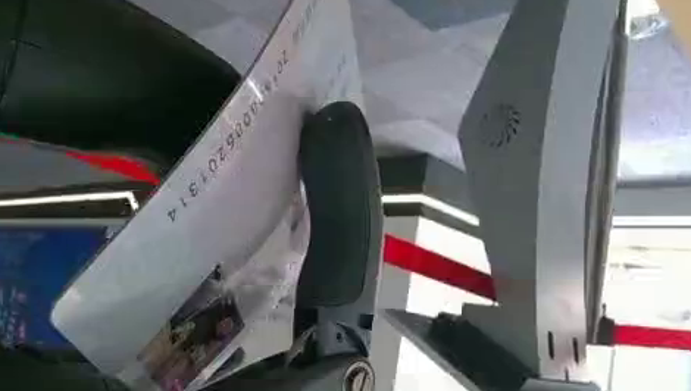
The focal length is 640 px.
Operator: Say the depth of the spot at pixel <584, 75>.
Robot: Approx. 1.34 m
Operator: How far would I have to move to get from the spot at pixel <582, 87> to the spot at pixel <427, 6> in a straight line?
Robot: Approx. 0.79 m
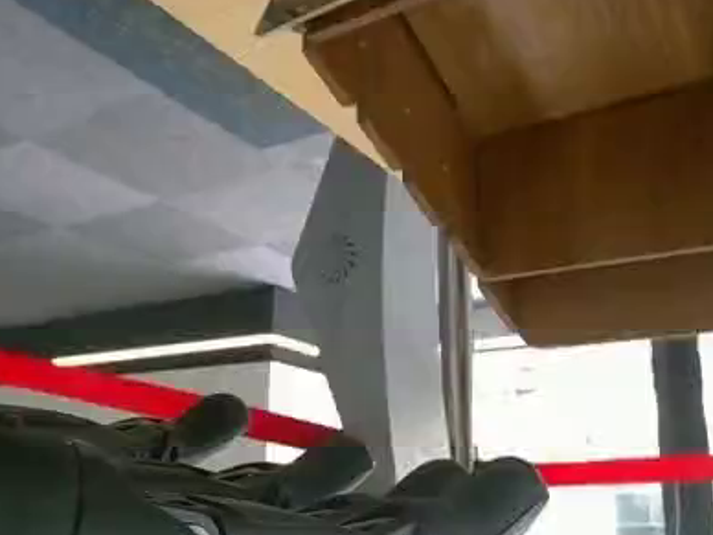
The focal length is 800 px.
Operator: Say the depth of the wooden divided tray located at <660, 179>.
Robot: Approx. 0.24 m
Operator: How far would I have to move to get from the wooden divided tray located at <660, 179> to the spot at pixel <122, 173> in a straight line?
Robot: Approx. 2.35 m
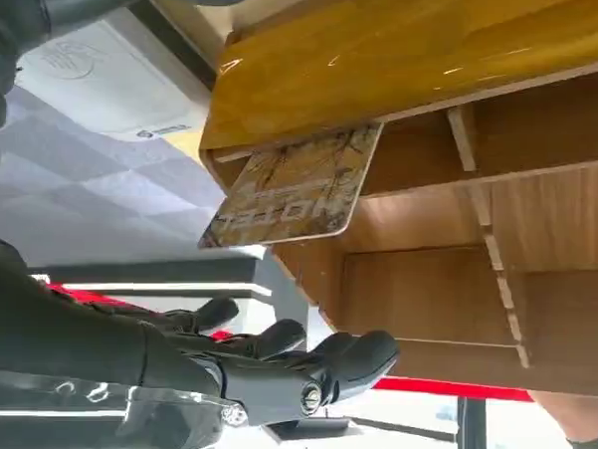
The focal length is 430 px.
Operator: Say the depth of the glossy rectangular card located at <293, 188>.
Robot: Approx. 0.14 m
Operator: How far would I have to move to get from the spot at pixel <125, 84> to the glossy rectangular card located at <293, 188> in a straight line?
Robot: Approx. 0.12 m
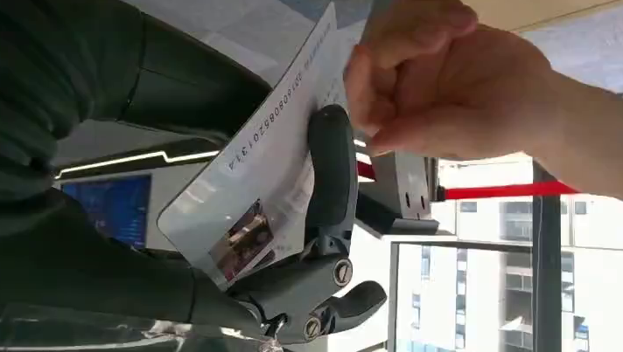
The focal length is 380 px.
Operator: Say the depth of the spot at pixel <542, 176>.
Robot: Approx. 3.07 m
Operator: How far would I have to move to get from the spot at pixel <542, 176> to the spot at pixel <462, 246> in a straight line?
Robot: Approx. 0.96 m
